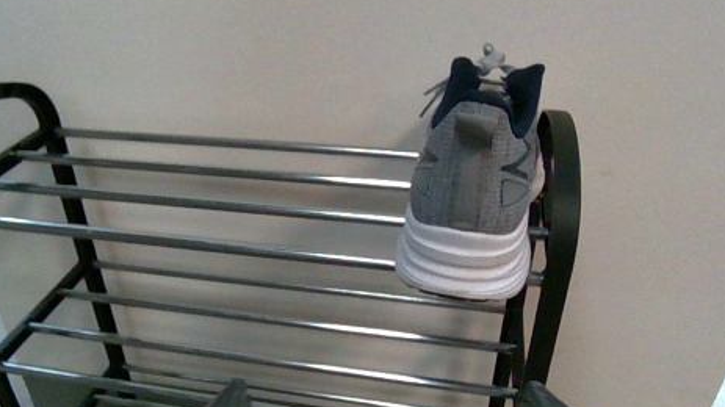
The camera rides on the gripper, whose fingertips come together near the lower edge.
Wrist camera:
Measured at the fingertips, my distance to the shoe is two hundred forty-six millimetres.
